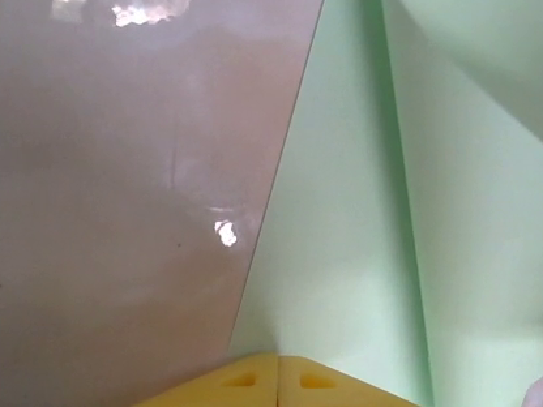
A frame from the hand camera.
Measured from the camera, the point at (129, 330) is 77 millimetres away.
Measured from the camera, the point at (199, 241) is 78 millimetres away.
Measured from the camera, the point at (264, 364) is 86 millimetres away.
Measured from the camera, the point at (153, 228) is 73 millimetres away.
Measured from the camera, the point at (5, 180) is 60 millimetres away.
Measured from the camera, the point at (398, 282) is 105 millimetres away.
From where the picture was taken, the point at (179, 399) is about 74 millimetres away.
